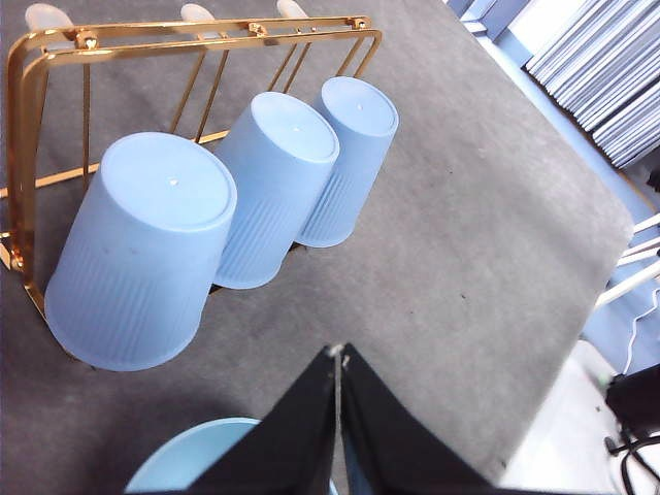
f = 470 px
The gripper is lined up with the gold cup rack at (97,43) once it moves 99 mm left and 82 mm up.
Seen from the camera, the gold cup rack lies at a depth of 192 mm.
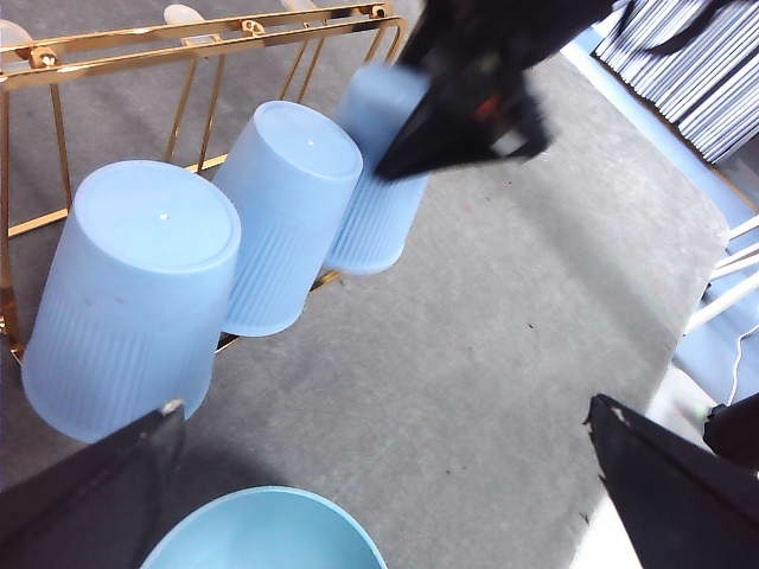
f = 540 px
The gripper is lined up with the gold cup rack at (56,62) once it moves 115 mm left and 78 mm up.
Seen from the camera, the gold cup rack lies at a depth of 185 mm.
